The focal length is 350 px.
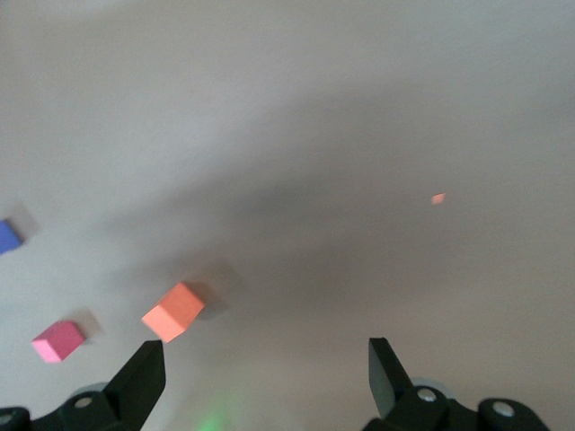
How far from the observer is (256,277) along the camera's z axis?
0.535m

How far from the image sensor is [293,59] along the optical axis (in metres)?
0.383

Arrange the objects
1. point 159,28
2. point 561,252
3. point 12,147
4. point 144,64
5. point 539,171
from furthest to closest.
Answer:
point 12,147, point 144,64, point 159,28, point 561,252, point 539,171

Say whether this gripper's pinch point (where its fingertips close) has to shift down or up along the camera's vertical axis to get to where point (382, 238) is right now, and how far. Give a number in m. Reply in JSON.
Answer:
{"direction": "up", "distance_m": 0.033}

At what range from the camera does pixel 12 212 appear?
2.172ft

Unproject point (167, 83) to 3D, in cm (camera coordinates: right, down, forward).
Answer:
(-15.6, -17.1, 44.2)

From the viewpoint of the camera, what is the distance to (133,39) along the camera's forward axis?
0.432 m

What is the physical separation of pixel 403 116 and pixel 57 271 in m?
0.710

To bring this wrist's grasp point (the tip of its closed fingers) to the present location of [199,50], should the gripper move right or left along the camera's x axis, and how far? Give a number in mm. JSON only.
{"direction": "left", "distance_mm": 96}

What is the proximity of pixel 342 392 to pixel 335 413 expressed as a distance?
5.9cm

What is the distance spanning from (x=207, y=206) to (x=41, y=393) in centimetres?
90.9

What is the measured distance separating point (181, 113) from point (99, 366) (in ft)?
2.223

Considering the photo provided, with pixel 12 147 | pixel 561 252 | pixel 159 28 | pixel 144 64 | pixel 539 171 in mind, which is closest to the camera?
pixel 539 171

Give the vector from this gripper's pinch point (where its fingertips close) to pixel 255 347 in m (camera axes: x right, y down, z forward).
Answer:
(-0.049, 0.167, 0.439)

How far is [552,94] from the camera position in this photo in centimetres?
32.2

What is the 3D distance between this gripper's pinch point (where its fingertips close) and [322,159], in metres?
0.292

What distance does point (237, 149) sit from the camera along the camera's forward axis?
17.79 inches

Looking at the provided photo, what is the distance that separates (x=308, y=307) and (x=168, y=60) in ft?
1.277

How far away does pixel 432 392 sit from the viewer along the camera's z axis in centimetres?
10.2

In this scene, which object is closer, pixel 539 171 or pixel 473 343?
pixel 539 171

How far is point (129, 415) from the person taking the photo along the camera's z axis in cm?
11.8

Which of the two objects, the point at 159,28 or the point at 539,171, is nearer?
the point at 539,171

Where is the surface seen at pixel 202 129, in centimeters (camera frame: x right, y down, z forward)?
(-11.4, -11.5, 45.6)

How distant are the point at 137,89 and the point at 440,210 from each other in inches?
16.34

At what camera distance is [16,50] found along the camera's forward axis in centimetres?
49.6

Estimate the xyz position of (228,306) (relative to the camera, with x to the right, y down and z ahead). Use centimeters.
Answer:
(-10.2, 15.0, 58.2)
